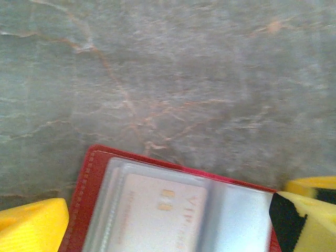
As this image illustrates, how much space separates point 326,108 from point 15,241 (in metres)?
0.261

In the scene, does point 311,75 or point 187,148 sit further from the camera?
point 311,75

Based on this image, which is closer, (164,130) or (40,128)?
(40,128)

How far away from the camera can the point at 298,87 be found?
0.624ft

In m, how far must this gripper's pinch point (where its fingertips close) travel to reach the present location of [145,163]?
0.035

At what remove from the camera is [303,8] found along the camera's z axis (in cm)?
19.7

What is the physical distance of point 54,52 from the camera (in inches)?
4.19

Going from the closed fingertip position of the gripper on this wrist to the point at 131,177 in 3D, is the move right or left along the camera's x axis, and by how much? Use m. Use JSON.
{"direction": "left", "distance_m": 0.020}

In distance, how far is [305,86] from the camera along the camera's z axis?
0.639 ft

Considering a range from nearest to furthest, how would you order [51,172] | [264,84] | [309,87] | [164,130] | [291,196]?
[291,196] < [51,172] < [164,130] < [264,84] < [309,87]

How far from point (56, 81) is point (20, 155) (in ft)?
0.132

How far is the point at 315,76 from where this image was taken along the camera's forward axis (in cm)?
20.3

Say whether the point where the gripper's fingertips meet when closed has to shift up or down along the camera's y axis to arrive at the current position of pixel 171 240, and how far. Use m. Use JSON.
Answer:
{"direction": "down", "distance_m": 0.031}

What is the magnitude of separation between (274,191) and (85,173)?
15.1cm

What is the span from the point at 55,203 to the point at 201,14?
14.6 centimetres

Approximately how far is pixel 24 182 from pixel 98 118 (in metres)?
0.047

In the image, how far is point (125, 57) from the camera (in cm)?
12.2

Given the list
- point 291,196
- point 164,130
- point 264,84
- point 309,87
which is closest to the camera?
point 291,196

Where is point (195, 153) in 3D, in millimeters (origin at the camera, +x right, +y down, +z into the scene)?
(21, 18, 141)

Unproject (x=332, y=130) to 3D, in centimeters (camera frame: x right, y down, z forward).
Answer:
(17.2, 0.5, 21.1)

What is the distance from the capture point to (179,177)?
0.408ft

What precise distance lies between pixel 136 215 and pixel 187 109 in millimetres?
73

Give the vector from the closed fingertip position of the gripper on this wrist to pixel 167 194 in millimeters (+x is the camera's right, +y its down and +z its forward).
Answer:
(0, 4, 25)

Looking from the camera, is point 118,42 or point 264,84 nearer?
point 118,42

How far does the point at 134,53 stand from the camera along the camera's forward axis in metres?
0.125

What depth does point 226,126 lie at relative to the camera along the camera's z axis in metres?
0.153

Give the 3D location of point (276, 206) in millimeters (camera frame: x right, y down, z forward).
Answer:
(48, 35, 88)
